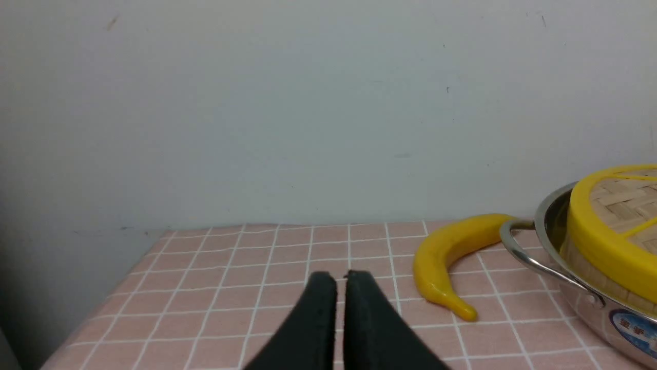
By how much does the camera's distance to pixel [243, 91] exceed its distance to pixel [475, 348]? I need it in centimetres. Number only.
Answer: 12.4
Estimate the distance that separates pixel [119, 115] and pixel [364, 38]. I need it in centimetres. Number only.
Answer: 27.5
Could you figure out which of pixel [119, 115] and pixel [505, 293] is farther away?
Answer: pixel [119, 115]
At what distance from the camera does pixel [622, 261] appear? I need it in centimetres. Number only.
Answer: 32.0
What's the camera's distance to pixel [364, 38]? I need it in centimetres. Number only.
Answer: 45.8
please estimate depth for pixel [393, 220]
I need it in centimetres. Number only.
Answer: 55.5
